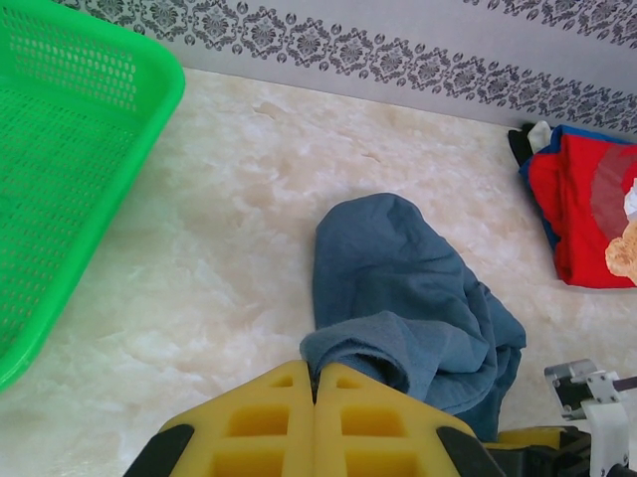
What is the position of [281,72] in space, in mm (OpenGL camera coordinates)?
(-43, 238, -545)

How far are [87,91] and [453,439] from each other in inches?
20.04

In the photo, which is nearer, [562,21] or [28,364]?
[28,364]

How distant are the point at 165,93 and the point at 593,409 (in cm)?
44.7

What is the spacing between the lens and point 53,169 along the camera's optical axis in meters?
0.40

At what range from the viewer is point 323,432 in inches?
2.46

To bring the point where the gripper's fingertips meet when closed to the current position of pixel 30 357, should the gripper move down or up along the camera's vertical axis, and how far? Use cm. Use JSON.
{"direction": "down", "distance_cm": 3.8}

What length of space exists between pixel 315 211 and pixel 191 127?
0.18m

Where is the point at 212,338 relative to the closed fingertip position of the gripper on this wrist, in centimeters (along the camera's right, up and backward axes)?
(-9.5, -5.8, -27.8)

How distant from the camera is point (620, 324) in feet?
1.71

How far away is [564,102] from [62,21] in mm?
702

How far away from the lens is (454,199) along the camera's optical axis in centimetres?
54.8

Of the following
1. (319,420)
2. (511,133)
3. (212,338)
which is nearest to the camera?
(319,420)

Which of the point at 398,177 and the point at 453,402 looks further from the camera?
the point at 398,177

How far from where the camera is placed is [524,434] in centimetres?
35.9

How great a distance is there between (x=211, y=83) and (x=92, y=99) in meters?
0.15

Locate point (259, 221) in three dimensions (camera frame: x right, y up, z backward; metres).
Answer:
(-0.060, 0.024, -0.446)

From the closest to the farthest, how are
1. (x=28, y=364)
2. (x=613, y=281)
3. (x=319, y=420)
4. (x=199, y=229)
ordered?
(x=319, y=420)
(x=28, y=364)
(x=199, y=229)
(x=613, y=281)

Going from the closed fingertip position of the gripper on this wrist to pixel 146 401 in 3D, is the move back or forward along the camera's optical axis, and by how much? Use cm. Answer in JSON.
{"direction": "forward", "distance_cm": 23.8}

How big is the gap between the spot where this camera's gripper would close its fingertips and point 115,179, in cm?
28.4

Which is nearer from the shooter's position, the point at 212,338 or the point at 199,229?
the point at 212,338

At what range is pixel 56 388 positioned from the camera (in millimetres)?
319

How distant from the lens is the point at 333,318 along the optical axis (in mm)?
403

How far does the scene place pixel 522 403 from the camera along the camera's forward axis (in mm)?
426

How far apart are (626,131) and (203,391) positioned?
2.682 feet

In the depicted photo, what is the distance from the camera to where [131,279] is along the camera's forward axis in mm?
377

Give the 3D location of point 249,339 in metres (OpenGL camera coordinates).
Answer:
(-0.061, -0.095, -0.380)
